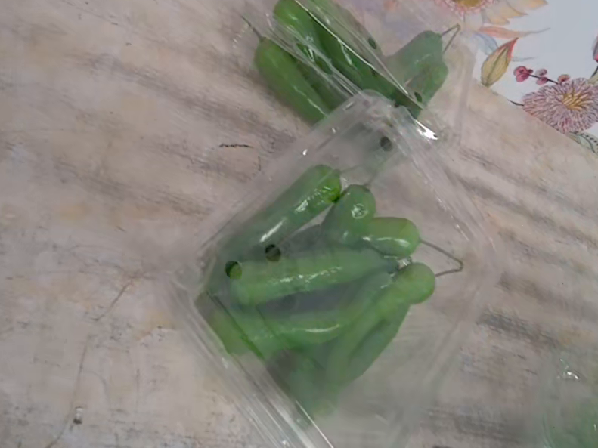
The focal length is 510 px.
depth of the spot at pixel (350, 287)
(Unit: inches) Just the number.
10.6

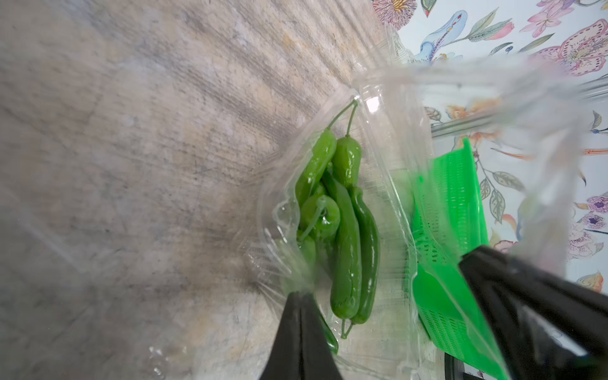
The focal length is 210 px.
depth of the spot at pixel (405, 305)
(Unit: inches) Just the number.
12.6

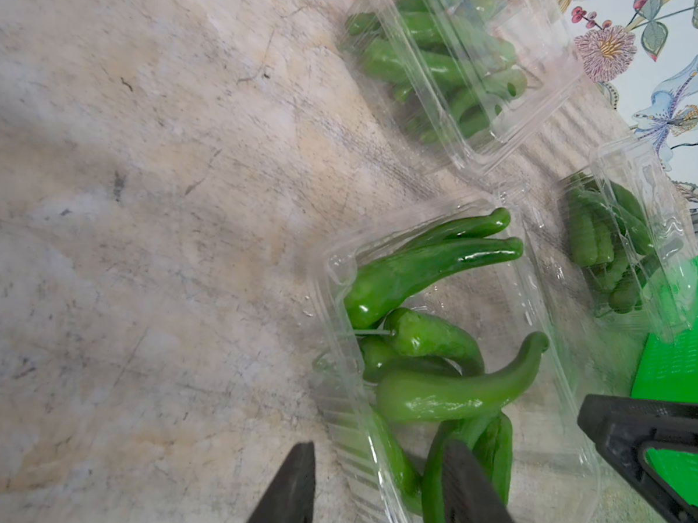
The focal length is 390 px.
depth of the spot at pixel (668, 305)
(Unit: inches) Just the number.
13.3

